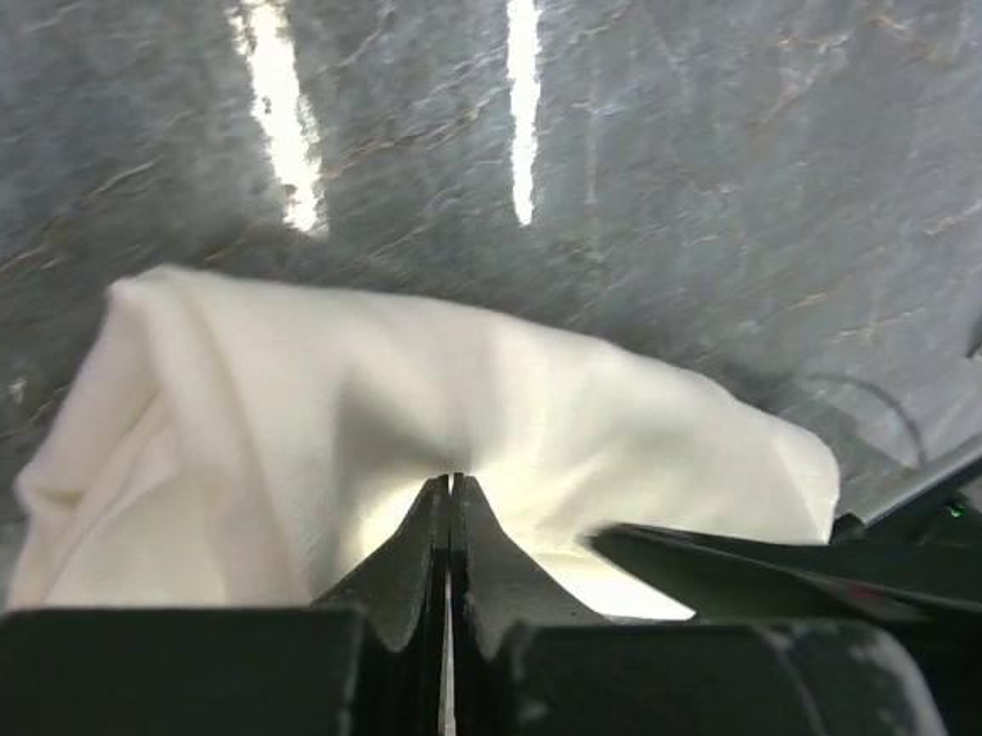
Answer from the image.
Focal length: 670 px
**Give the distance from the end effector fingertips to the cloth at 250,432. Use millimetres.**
50 mm

